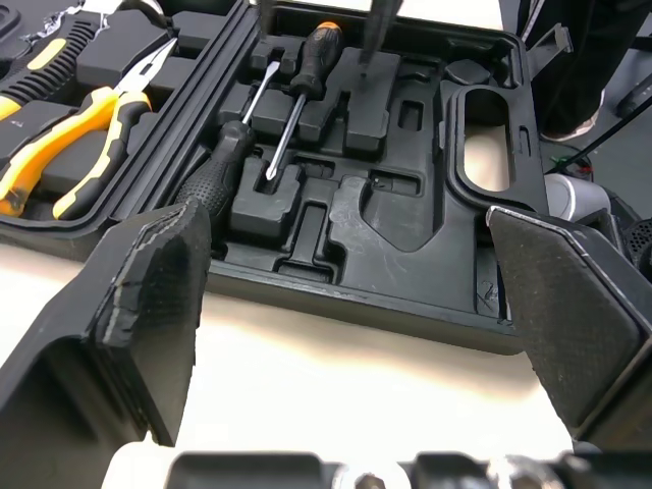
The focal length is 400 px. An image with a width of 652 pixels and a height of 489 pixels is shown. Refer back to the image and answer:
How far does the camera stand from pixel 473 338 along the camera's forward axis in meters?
0.161

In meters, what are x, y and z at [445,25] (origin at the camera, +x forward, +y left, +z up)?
(0.278, -0.084, 0.152)

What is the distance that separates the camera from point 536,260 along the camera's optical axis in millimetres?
81

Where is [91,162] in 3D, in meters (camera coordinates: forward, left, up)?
(0.209, 0.124, 0.042)

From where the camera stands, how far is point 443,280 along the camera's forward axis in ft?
0.568

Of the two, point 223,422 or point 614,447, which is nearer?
point 614,447

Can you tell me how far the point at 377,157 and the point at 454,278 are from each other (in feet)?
0.296

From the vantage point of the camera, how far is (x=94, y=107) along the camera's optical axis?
0.731 feet

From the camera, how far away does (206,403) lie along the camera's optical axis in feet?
0.513

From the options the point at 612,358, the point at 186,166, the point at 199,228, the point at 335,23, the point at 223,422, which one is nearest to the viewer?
the point at 612,358

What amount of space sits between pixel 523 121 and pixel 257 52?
0.176 m

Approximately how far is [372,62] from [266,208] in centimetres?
14.5

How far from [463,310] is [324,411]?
2.71 inches

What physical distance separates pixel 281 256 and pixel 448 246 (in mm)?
79

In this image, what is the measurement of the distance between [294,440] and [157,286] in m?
0.109

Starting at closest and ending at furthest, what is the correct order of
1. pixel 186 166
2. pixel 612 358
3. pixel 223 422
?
pixel 612 358 < pixel 223 422 < pixel 186 166

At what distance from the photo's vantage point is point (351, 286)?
17.1 centimetres

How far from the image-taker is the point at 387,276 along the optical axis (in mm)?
175

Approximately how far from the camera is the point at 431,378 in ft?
0.530

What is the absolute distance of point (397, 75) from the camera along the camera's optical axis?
0.909 feet

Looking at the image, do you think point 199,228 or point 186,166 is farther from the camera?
point 186,166

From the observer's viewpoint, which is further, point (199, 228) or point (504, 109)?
point (504, 109)

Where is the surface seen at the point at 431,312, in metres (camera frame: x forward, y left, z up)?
(0.157, -0.042, -0.027)
